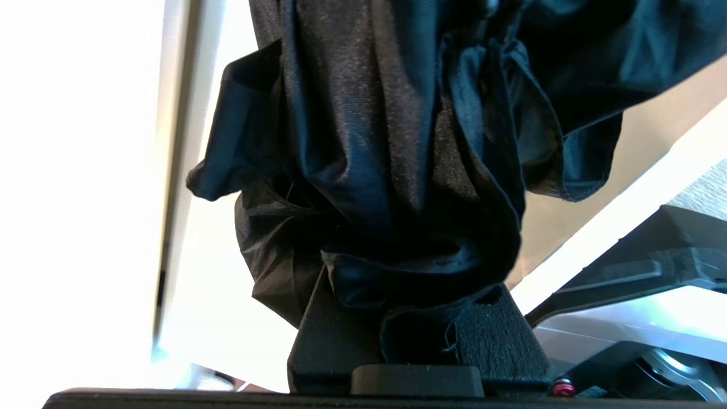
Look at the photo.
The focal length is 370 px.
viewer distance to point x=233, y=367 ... 412 millimeters
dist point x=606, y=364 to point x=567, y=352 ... 64 millimeters
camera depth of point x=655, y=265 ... 416 millimeters
